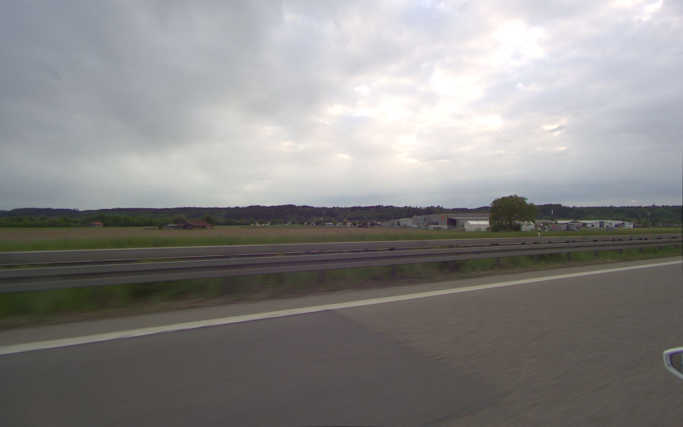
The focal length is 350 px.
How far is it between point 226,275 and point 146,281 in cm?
126

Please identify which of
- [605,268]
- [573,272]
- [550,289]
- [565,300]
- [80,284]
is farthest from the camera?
[605,268]

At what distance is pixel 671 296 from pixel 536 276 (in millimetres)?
2708

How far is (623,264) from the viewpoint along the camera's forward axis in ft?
39.2

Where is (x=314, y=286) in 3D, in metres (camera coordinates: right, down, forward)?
(-0.63, 1.42, 7.40)

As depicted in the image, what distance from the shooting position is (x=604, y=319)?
534 cm

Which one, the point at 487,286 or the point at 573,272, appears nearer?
the point at 487,286

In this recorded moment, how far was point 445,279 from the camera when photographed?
8465 millimetres

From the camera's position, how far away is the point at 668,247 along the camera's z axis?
1698cm

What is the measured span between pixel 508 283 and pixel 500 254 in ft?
6.99

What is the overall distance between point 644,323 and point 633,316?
41 cm

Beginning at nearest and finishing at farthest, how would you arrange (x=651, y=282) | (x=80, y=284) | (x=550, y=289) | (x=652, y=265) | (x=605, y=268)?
(x=80, y=284) → (x=550, y=289) → (x=651, y=282) → (x=605, y=268) → (x=652, y=265)

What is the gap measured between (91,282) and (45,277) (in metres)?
0.55

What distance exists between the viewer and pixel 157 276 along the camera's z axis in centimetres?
575

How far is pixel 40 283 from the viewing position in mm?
4957

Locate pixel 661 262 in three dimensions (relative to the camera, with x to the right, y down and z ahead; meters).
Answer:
(11.57, 1.64, 12.77)

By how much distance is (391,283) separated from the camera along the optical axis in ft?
26.1

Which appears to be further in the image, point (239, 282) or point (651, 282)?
point (651, 282)

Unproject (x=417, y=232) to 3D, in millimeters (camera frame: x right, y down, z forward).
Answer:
(6590, 1382, 31545)

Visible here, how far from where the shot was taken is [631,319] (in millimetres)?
5344

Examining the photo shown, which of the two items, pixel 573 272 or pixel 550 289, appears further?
pixel 573 272

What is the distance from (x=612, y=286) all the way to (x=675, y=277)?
337 centimetres

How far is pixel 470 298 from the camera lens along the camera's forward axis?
6583 mm
